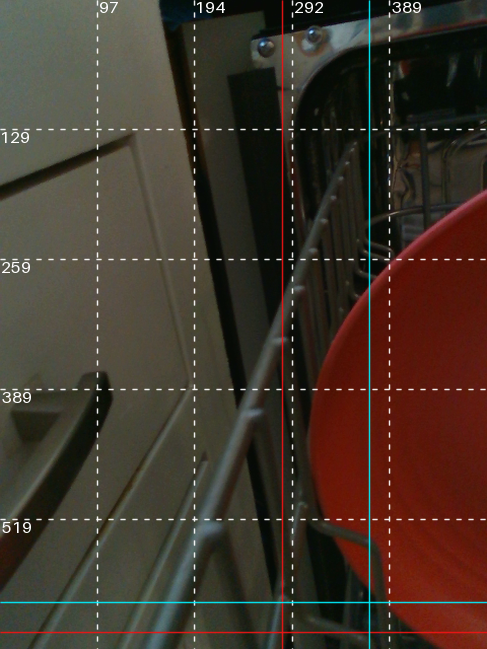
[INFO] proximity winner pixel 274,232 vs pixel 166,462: pixel 166,462
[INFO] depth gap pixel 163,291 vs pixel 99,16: 0.041 meters
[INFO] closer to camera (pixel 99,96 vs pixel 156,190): pixel 99,96
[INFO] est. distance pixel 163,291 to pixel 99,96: 0.087 meters
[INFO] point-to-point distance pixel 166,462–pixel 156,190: 0.125 meters
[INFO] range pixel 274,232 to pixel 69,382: 0.197 meters
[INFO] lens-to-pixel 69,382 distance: 0.210 meters
